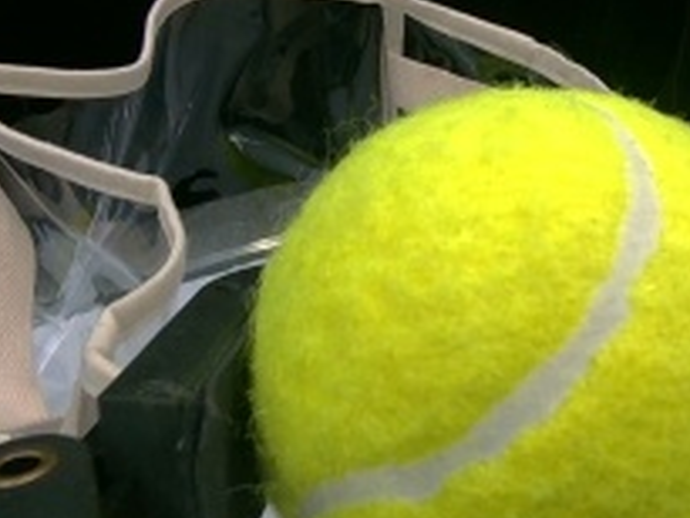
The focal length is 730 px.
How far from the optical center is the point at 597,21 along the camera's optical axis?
127.5cm

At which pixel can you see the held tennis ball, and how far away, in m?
(543,378), 0.059 m

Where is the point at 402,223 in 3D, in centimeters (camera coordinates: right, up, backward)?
(0.5, 0.3, -6.8)

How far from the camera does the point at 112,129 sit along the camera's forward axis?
324 millimetres

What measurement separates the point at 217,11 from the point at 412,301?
312 millimetres

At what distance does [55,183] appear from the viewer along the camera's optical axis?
0.27 metres

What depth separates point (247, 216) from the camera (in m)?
0.45

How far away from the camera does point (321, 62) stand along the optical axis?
371 mm

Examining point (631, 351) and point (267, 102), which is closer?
point (631, 351)

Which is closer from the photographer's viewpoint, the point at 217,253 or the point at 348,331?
the point at 348,331

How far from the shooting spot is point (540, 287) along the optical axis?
0.06 meters

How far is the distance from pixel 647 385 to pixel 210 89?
0.33 m

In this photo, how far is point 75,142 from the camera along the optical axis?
324 mm

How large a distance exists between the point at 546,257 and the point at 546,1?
128.5 cm

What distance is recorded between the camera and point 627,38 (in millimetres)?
1315

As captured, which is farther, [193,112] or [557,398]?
[193,112]

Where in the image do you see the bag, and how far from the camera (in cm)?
[69, 203], 27.4 cm

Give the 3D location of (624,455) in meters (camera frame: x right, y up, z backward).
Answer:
(0.023, -0.016, -0.058)

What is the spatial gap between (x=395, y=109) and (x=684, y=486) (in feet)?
1.07
